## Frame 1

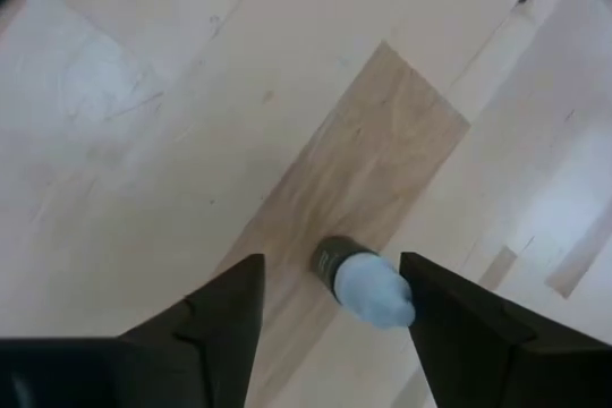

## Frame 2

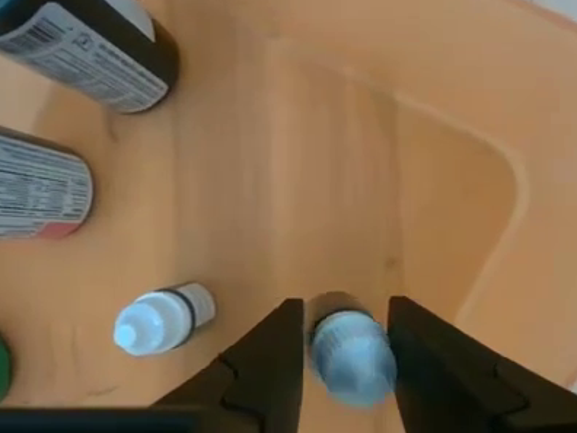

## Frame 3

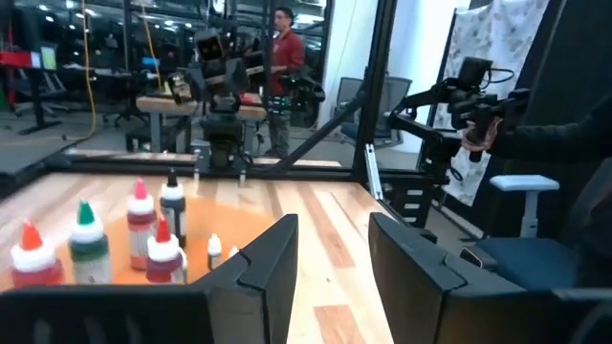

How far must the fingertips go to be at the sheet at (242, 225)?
~382 mm.
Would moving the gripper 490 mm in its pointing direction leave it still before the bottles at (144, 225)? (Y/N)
N.
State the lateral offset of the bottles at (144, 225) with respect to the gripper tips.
Left 218 mm.
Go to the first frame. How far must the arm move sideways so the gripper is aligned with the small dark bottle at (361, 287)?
Right 6 mm.
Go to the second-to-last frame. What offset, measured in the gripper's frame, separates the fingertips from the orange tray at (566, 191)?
Right 75 mm, up 18 mm, forward 53 mm.
